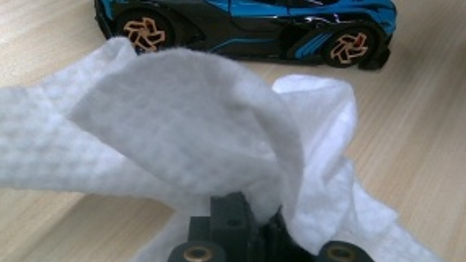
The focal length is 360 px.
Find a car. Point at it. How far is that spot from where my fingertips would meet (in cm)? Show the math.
Where the fingertips would meet: at (245, 199), depth ≈ 11.4 cm
Car: at (245, 13), depth ≈ 14.1 cm
Ahead = object depth − fingertip depth = 14.1 − 11.4 = 2.7 cm
Right of the fingertips ≈ 0.2 cm
Down from the fingertips ≈ -7.2 cm
Distance = √(ahead² + right² + down²) = √(2.7² + 0.2² + (-7.2)²) = 7.7 cm
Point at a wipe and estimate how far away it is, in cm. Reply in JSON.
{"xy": [180, 135], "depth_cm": 8.6}
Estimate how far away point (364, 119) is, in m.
0.150
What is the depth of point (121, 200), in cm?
11.5
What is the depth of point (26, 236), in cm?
10.4
